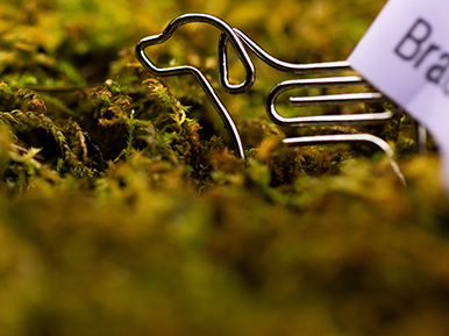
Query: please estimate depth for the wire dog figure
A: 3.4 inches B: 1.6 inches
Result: A
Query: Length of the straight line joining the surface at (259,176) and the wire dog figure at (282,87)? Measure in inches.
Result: 0.5 inches
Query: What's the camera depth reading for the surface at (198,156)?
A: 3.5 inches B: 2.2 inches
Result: A
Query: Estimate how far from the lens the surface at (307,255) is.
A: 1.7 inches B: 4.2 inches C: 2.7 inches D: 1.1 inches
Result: C
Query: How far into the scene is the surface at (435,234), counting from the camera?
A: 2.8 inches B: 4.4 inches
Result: A
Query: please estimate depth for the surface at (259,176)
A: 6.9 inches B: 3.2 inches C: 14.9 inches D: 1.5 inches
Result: B
